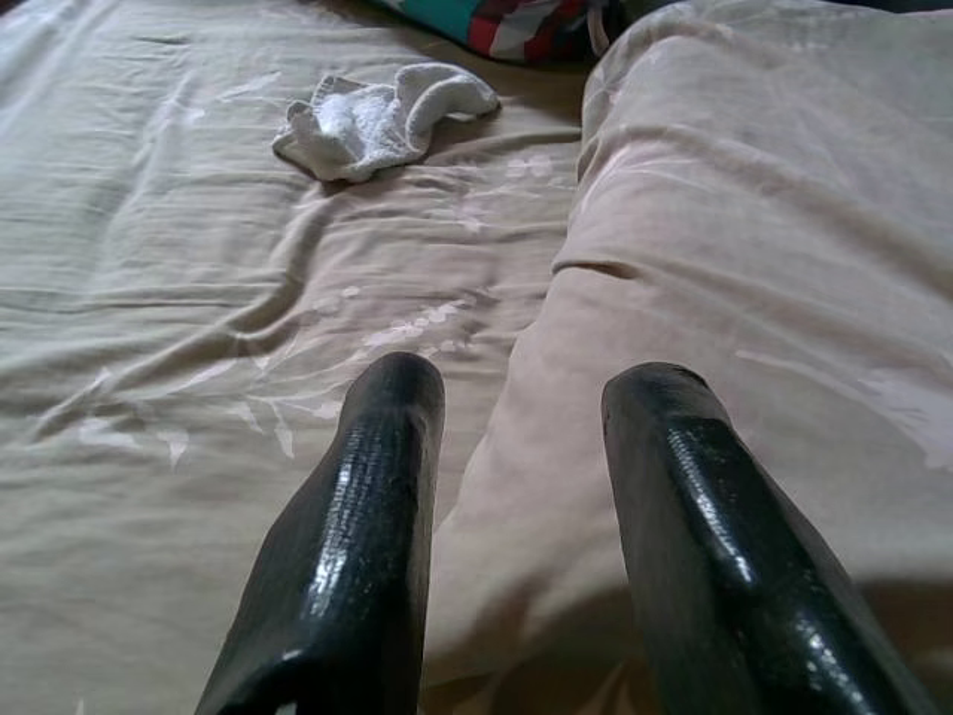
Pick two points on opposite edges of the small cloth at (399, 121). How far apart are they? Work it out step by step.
Actual size ≈ 21.5 cm
Edges: (274, 139), (494, 108)
Apparent size = sqrt((494 - 274)^2 + (139 - 108)^2) = 222 px
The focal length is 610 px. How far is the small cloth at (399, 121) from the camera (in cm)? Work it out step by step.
Distance from the camera = focal length * actual size / apparent size = 610 * 21.5 / 222 = 59.1 cm
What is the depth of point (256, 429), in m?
0.339
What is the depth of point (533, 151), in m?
0.563
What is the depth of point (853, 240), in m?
0.272
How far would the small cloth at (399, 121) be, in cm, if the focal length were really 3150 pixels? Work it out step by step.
Distance from the camera = focal length * actual size / apparent size = 3150 * 21.5 / 222 = 305.1 cm
